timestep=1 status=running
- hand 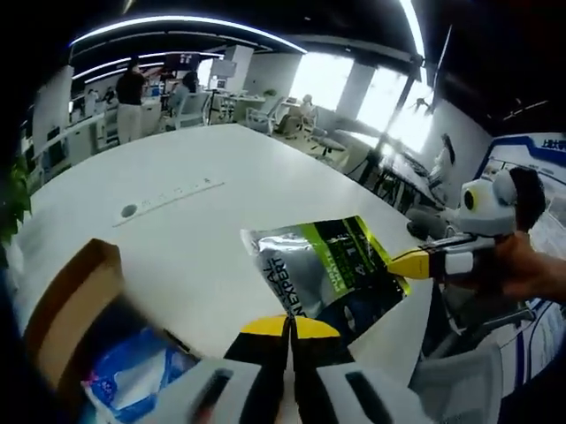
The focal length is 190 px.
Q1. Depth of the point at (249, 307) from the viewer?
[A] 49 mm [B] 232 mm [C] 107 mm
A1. [B]

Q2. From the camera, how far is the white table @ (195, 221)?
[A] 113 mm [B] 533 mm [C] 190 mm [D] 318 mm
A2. [D]

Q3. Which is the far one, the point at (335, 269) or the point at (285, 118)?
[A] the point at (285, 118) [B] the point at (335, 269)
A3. [A]

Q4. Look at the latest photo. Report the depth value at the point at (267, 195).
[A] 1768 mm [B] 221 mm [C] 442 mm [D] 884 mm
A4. [C]

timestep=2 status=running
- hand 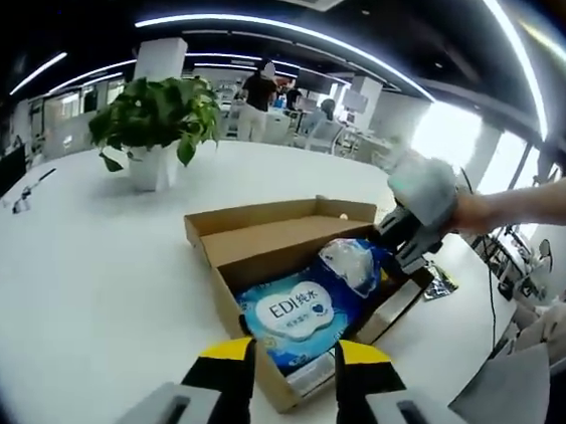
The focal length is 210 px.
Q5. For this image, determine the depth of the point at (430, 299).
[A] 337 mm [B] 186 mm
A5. [A]

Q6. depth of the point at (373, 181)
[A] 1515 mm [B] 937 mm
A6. [B]

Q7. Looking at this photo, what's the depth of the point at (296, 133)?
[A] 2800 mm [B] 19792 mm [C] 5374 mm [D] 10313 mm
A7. [A]

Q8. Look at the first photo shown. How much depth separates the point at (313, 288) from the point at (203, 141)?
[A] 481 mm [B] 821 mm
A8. [A]

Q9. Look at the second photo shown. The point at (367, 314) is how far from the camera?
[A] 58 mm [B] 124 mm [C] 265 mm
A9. [C]

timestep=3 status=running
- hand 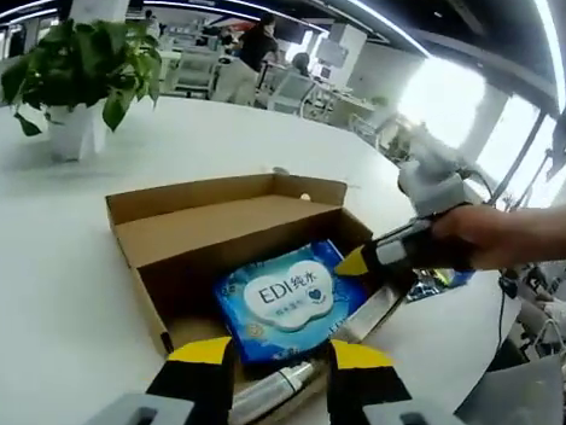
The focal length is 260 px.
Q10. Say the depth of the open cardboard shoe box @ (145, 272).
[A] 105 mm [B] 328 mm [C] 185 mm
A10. [C]

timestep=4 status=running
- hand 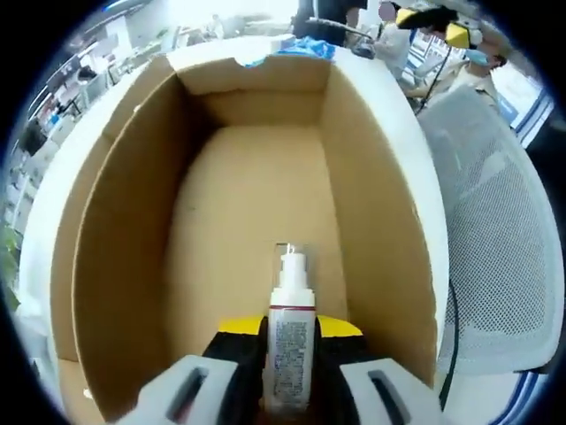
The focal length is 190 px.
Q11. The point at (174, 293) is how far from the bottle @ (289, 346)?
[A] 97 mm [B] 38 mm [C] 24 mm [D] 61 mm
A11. [A]

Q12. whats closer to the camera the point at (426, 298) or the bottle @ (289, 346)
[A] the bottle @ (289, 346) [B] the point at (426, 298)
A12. [B]

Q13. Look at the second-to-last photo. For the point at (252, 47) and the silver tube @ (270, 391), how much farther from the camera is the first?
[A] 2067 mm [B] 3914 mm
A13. [A]

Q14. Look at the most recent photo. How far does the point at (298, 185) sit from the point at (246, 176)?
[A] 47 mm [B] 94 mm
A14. [A]

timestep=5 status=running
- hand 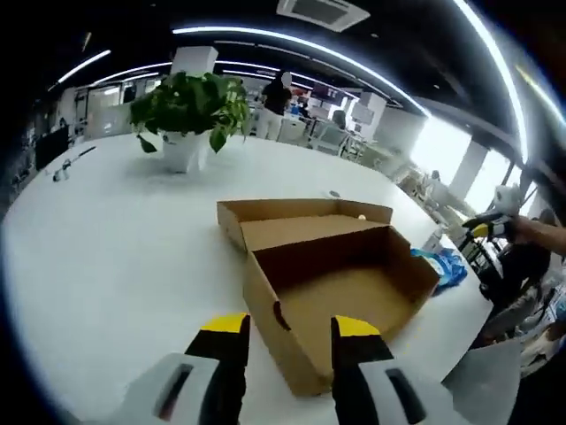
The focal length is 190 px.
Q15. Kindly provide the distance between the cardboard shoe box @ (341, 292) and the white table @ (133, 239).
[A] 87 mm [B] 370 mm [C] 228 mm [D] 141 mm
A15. [B]

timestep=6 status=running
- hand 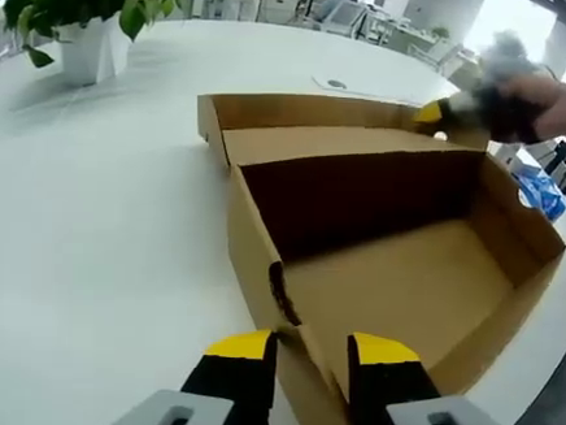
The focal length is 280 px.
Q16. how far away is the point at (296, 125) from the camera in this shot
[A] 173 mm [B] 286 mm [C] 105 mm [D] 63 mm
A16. [B]

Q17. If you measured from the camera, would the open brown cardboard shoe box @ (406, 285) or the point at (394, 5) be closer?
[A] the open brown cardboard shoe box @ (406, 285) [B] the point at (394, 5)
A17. [A]

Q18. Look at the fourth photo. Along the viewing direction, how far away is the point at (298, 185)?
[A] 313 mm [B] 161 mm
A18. [B]

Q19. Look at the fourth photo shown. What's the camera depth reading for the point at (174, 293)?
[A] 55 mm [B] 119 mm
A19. [B]

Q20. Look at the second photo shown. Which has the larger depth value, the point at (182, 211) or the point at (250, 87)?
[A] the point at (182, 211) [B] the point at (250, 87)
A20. [B]

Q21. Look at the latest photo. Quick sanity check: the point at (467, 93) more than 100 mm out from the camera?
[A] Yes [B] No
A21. [A]

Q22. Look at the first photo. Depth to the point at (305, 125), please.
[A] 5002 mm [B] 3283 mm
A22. [B]

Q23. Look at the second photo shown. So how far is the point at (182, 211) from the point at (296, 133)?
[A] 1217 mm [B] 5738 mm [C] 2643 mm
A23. [C]

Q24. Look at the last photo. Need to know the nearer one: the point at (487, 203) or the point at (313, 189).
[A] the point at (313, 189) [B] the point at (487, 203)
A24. [A]

